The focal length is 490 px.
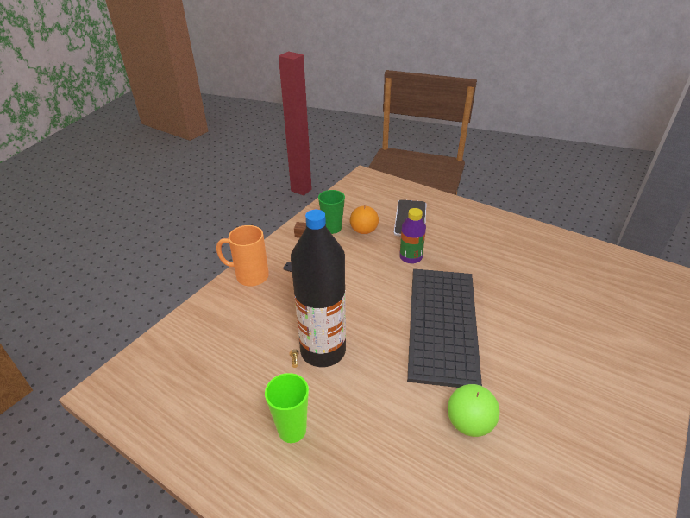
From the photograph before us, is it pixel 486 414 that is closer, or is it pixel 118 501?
pixel 486 414

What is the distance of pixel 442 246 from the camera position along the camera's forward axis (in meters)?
1.176

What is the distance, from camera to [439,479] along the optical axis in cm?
73.8

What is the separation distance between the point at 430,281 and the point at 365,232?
22.3 cm

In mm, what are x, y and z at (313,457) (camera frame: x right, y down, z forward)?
(-50, 313, 766)

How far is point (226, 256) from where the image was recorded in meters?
2.560

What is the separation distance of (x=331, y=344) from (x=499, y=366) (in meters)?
0.316

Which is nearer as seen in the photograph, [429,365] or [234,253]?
[429,365]

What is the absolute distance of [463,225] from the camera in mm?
1240

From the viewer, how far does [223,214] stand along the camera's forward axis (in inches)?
112.68

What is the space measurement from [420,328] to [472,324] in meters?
0.104

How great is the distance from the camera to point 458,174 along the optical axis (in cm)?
228.6

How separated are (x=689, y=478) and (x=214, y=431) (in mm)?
1668

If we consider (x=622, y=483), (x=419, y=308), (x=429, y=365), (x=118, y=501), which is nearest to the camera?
(x=622, y=483)

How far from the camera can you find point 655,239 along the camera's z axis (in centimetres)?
214.8

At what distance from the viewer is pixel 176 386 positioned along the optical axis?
34.33 inches

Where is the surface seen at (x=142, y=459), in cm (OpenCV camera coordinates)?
(-31.9, 31.6, 76.6)
